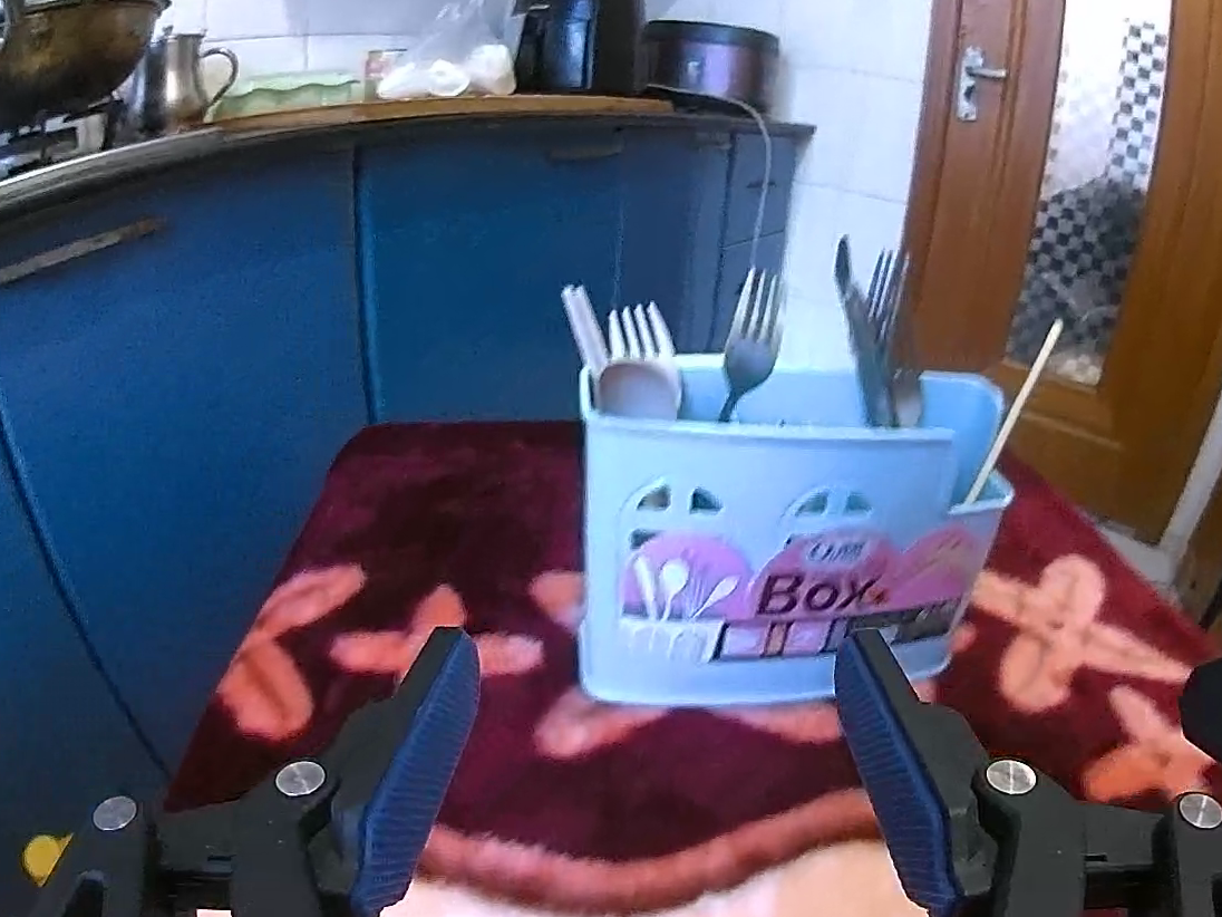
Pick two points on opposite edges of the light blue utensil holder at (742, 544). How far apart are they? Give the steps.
Physical size ≈ 15.4 cm
Edges: (795, 700), (796, 369)
Size in the image = √((796 - 795)² + (700 - 369)²) = 331 px
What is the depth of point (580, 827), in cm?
23.4
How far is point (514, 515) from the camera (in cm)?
42.6
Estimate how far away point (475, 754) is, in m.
0.262
